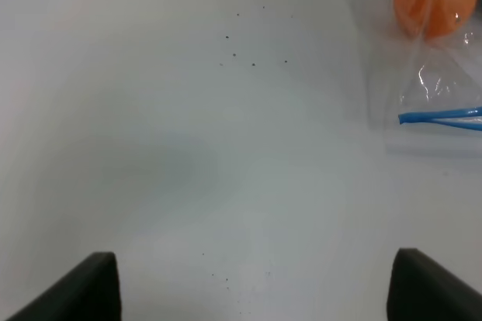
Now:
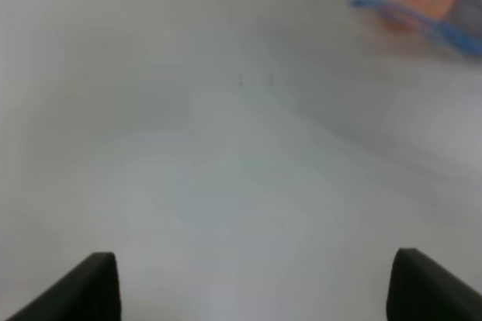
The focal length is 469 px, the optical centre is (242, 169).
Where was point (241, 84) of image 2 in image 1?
[255, 64]
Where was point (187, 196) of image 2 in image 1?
[208, 175]
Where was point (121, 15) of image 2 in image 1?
[129, 9]
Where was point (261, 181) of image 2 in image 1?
[285, 155]
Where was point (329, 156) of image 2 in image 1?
[354, 126]
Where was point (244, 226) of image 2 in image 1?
[270, 201]
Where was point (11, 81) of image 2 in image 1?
[23, 78]
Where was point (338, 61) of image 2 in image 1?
[353, 34]
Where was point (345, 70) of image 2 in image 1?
[361, 42]
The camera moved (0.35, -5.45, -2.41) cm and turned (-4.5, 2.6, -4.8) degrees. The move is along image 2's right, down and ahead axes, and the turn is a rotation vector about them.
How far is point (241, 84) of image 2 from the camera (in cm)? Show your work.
Match in image 1: (255, 64)
Lens distortion: small
Without the rotation = (255, 64) rotated by (4.5, -2.6, 4.8) degrees = (244, 25)
Shift in y = 25 − 84 = -59 px
Pixels from centre = 25 − 169 = -144 px
Depth = (focal length × move down − pixels from centre × move ahead) ÷ shift = (469 × (-5.45) − (-144) × (-2.41)) ÷ (-59) = (-2556.05 − 347.04) ÷ (-59) = -2903.09 ÷ (-59) = 49.2 cm
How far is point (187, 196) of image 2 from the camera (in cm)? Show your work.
Match in image 1: (208, 175)
Lens distortion: small
Without the rotation = (208, 175) rotated by (4.5, -2.6, 4.8) degrees = (188, 134)
Shift in y = 134 − 196 = -62 px
Pixels from centre = 134 − 169 = -35 px
Depth = (focal length × move down − pixels from centre × move ahead) ÷ shift = (469 × (-5.45) − (-35) × (-2.41)) ÷ (-62) = (-2556.05 − 84.35) ÷ (-62) = -2640.4 ÷ (-62) = 42.6 cm
